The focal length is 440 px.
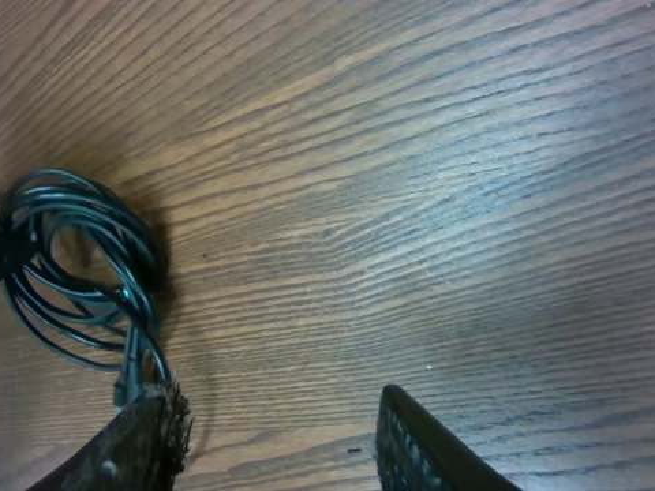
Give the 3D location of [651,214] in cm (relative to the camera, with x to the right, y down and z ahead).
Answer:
(11.2, -1.1, 16.4)

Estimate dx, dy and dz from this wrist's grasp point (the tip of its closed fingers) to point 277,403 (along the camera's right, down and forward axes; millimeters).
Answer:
(-17, 46, 130)

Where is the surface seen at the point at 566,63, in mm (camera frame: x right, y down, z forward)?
(88, -67, 170)

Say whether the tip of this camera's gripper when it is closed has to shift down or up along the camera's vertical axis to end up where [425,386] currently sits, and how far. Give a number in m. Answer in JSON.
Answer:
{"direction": "down", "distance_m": 0.027}

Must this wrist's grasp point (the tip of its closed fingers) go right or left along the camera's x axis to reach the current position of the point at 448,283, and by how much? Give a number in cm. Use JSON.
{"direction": "right", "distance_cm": 5.9}

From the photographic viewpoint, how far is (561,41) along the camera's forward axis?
0.559 feet

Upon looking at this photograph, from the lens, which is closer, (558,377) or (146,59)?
(558,377)

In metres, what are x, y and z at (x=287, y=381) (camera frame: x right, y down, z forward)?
(-0.021, 0.068, 0.222)

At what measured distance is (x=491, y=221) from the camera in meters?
0.18

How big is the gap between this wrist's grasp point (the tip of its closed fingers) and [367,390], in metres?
0.12

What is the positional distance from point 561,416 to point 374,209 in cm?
10.9

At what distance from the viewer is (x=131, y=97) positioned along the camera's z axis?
9.85 inches

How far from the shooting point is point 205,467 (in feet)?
0.80

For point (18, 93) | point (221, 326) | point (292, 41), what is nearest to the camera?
point (292, 41)

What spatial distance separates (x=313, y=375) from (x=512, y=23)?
17.3 cm

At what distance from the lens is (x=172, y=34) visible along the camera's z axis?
237mm

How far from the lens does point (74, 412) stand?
0.29 meters

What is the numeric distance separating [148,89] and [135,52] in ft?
0.08

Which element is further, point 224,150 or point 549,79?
point 224,150

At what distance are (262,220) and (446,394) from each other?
0.382 ft

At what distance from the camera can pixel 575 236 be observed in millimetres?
173

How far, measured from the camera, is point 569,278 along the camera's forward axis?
174 millimetres

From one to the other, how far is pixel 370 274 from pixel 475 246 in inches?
1.81

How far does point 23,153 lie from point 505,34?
0.30m

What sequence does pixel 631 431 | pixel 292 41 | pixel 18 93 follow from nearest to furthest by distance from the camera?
pixel 631 431
pixel 292 41
pixel 18 93

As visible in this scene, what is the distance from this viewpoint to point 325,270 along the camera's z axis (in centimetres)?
21.1

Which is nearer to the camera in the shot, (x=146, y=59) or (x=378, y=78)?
(x=378, y=78)
